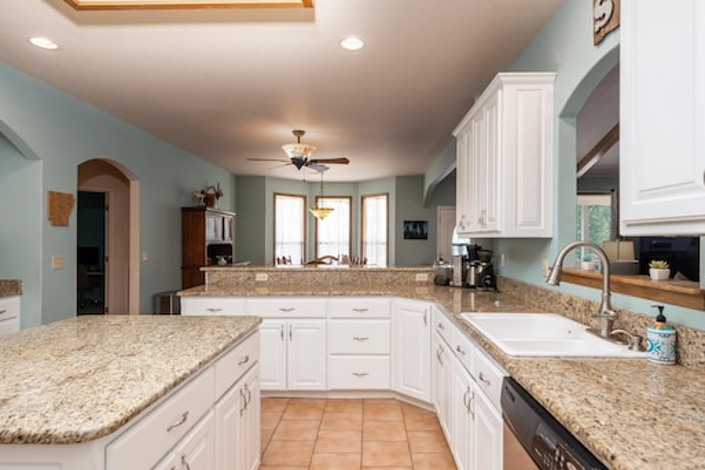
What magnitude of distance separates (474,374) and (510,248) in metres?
1.50

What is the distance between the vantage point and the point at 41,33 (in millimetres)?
2684

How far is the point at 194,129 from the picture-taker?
5009 mm

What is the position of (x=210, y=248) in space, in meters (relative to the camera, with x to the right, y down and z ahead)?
(-2.14, 0.20, 6.60)

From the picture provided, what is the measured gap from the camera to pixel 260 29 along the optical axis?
102 inches

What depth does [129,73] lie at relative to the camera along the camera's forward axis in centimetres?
328

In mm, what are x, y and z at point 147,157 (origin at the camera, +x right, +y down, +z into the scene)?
(-2435, -923, 5223)

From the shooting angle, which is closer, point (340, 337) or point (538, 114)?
point (538, 114)

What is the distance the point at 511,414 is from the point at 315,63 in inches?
102

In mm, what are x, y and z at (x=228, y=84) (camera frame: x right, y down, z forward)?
(-988, -1206, 3503)

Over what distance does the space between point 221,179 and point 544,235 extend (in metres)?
6.60

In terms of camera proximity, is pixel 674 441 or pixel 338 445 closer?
pixel 674 441

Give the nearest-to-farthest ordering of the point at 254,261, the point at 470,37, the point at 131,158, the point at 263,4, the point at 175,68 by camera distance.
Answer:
1. the point at 263,4
2. the point at 470,37
3. the point at 175,68
4. the point at 131,158
5. the point at 254,261

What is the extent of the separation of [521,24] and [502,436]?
220cm

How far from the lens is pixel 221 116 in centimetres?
443

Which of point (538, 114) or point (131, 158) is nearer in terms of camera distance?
point (538, 114)

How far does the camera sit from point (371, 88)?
360cm

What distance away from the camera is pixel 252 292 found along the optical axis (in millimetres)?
3515

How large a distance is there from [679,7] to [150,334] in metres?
2.04

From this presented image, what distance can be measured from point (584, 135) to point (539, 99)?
321cm

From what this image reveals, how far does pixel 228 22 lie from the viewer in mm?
2512

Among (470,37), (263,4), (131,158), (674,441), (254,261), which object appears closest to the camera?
(674,441)

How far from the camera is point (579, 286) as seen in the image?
207 centimetres
